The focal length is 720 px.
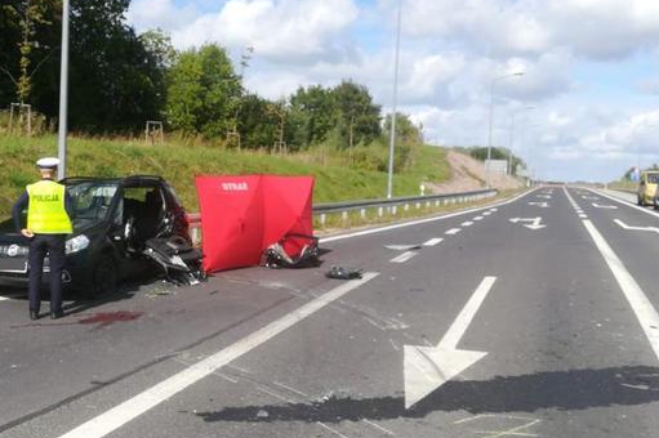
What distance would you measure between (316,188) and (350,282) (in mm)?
24922

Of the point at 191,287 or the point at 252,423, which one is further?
the point at 191,287

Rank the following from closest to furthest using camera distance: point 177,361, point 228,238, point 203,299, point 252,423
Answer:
point 252,423, point 177,361, point 203,299, point 228,238

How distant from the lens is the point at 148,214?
418 inches

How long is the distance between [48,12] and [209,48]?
77.0 ft

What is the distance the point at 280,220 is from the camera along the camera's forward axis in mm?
12309

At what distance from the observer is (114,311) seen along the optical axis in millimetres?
8023

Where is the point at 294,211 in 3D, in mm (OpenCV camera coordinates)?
(-602, -122, 12393)

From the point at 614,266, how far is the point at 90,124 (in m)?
32.1

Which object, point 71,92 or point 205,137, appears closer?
point 71,92

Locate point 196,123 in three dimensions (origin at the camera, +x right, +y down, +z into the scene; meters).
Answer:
(-10.00, -7.23, 53.87)

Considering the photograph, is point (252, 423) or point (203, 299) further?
point (203, 299)

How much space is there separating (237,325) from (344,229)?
45.0 ft

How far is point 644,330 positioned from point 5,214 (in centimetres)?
1227

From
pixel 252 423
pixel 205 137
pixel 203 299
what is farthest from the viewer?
pixel 205 137

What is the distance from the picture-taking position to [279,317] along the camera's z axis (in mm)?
7990

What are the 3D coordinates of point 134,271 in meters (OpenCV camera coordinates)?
(-2.65, 0.71, 9.69)

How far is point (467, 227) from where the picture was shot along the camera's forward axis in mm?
23797

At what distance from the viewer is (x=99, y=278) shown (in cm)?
878

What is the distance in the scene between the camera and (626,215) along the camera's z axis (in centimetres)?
3400

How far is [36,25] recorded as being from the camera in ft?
114

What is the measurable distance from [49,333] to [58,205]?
1.45 m

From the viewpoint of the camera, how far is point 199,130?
54.1 m
